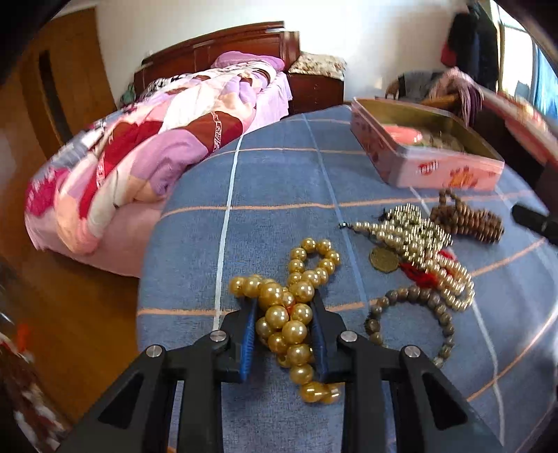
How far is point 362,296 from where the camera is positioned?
0.120 meters

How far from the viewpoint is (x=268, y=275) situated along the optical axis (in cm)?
12.8

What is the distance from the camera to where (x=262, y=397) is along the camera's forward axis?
83 mm

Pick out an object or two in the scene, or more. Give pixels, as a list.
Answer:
- gold bead necklace (291,314)

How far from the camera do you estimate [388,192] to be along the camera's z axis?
180 millimetres

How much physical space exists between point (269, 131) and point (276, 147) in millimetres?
47

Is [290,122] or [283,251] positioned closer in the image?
[283,251]

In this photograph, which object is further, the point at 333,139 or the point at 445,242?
the point at 333,139

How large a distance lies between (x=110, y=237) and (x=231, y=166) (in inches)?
21.03

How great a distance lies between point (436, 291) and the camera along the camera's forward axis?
0.113m

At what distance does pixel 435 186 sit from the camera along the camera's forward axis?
0.186 m

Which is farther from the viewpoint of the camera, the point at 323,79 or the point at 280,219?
the point at 323,79

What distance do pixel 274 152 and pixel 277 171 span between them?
3.5cm

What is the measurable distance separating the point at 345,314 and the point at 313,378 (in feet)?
0.135

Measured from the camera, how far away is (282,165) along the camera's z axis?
0.202 m

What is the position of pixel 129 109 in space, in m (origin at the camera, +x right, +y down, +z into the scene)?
(-0.937, -0.807, 0.887)

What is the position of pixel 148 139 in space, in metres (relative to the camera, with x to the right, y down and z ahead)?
(-0.332, -0.251, 0.416)

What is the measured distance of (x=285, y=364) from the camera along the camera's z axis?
9.0cm
